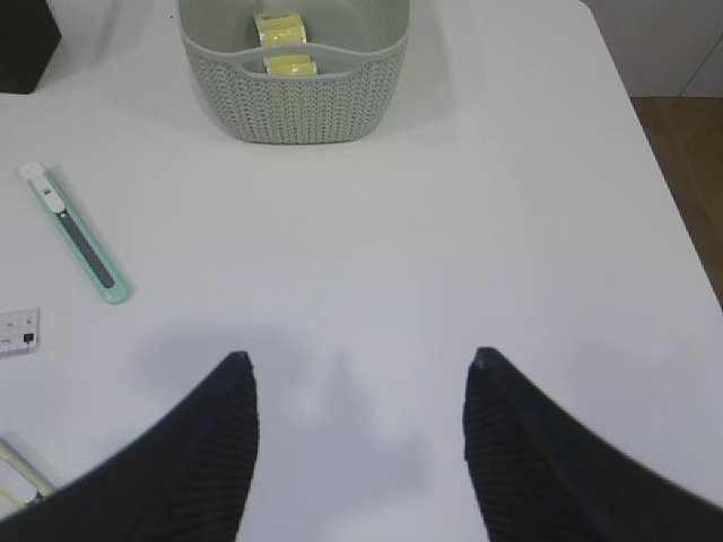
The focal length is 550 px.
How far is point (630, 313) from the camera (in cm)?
36.0
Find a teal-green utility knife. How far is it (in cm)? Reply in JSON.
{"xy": [98, 265], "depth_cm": 34.7}
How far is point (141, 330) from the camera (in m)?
0.333
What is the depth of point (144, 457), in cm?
7.8
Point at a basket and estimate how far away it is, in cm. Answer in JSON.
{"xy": [357, 36], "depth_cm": 49.5}
